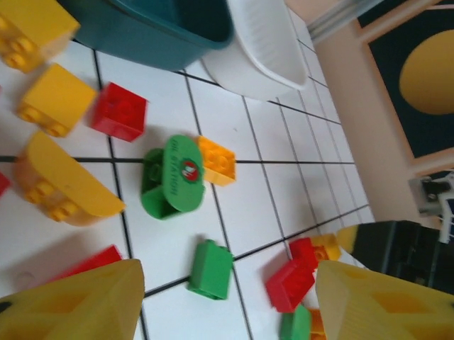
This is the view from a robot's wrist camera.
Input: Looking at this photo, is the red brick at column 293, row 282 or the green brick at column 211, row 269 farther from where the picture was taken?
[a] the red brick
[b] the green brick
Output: a
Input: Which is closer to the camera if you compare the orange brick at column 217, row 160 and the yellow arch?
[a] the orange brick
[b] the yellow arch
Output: b
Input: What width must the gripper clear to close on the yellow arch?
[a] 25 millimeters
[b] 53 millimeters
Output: b
